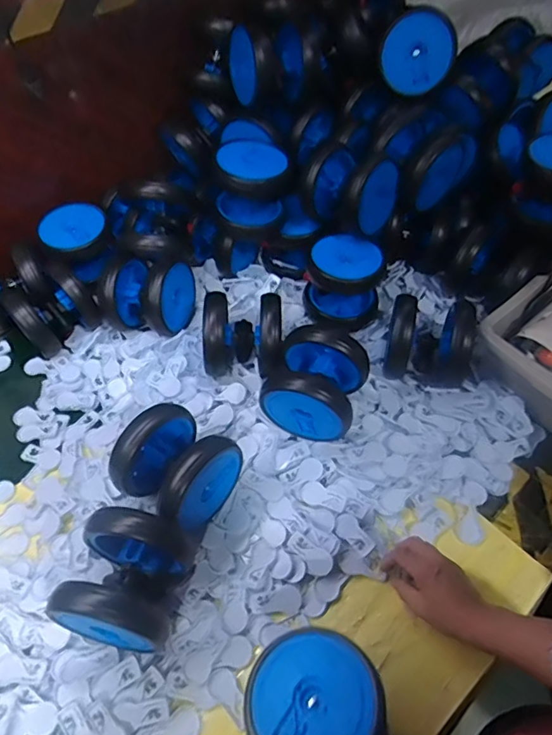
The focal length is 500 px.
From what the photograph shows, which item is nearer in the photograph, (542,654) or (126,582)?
(542,654)

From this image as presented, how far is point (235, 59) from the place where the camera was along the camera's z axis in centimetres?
88.5

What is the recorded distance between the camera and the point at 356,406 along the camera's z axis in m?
0.79

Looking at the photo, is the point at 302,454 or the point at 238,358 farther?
the point at 238,358

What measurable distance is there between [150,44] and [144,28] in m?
0.03

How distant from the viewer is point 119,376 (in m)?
0.85

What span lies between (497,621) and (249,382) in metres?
0.46

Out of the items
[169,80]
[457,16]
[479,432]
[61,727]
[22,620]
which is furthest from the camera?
[457,16]

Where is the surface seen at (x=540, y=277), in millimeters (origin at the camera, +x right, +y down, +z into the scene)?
(426, -144, 806)

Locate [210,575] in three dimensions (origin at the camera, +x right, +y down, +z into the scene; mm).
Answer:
(-85, 272, 654)

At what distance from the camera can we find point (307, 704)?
18.87 inches

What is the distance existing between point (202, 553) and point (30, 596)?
224 mm

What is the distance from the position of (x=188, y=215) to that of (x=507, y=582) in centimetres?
77.4

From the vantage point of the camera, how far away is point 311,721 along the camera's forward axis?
0.47 metres

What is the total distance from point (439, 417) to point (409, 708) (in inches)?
15.11

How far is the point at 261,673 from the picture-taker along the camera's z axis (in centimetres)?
49.1

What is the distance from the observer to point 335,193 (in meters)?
0.86

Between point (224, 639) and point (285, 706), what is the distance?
149 mm

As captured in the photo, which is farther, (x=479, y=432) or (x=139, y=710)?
(x=479, y=432)

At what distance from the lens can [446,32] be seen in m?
0.83

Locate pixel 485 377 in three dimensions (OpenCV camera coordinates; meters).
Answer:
(0.334, 0.017, 0.800)

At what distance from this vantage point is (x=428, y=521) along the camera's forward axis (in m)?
0.70

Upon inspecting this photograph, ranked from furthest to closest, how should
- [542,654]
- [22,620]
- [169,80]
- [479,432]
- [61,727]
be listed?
[169,80] > [479,432] > [22,620] > [61,727] > [542,654]
